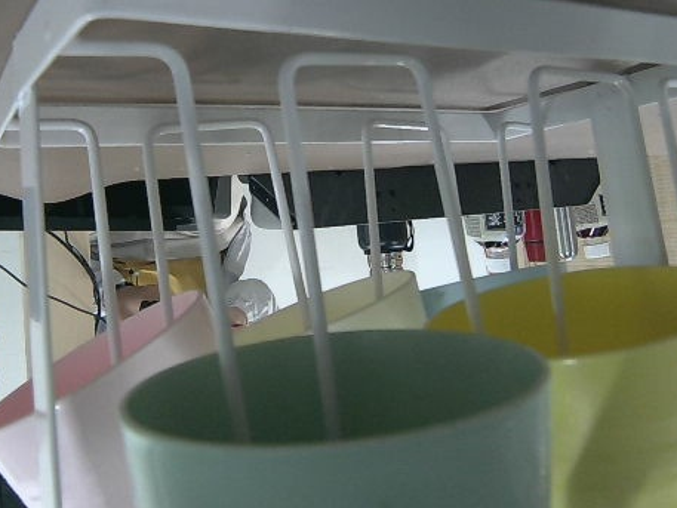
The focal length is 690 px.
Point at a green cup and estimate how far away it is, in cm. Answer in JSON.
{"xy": [443, 443], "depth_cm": 9.3}
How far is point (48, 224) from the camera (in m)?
0.513
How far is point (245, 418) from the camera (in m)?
0.140
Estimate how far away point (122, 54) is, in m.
0.140
